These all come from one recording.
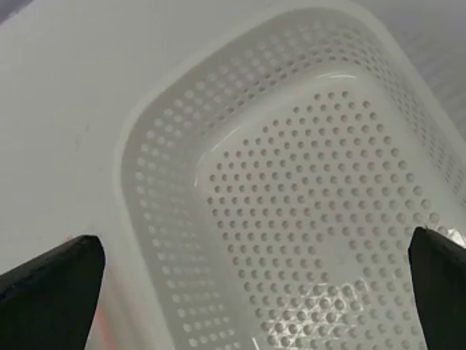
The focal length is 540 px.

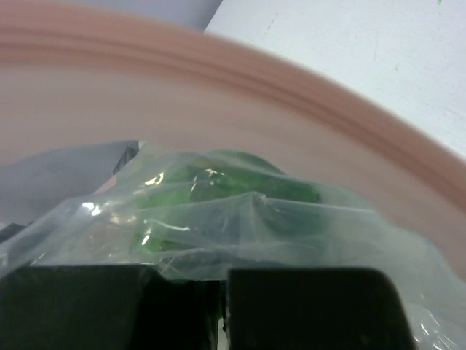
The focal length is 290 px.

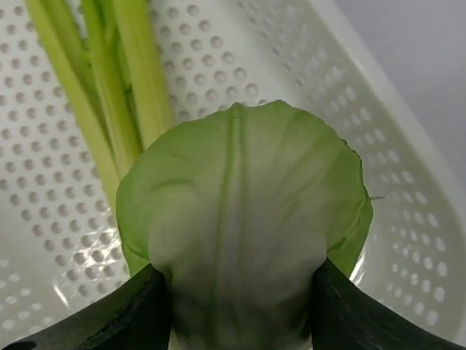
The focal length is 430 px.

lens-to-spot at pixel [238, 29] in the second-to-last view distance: 15 inches
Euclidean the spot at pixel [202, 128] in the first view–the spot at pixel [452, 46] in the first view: 9 inches
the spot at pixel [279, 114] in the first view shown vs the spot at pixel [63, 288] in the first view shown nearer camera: The spot at pixel [63, 288] in the first view shown
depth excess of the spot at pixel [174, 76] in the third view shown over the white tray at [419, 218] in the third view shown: 2 inches
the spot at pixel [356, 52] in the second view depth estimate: 8 inches
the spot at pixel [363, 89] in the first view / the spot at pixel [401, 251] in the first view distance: 5 inches
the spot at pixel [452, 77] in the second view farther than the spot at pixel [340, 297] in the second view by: 4 inches
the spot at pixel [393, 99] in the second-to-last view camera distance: 6 inches
